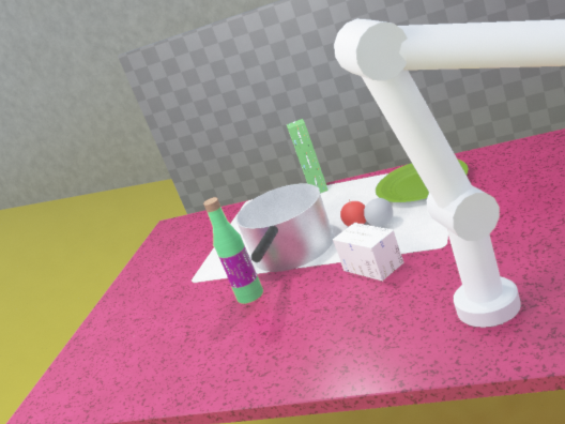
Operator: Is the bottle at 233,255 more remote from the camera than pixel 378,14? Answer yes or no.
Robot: No.
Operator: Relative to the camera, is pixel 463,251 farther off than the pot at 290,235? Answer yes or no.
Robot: No.
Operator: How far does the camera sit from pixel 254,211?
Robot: 162 cm.
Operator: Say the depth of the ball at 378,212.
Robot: 149 cm.
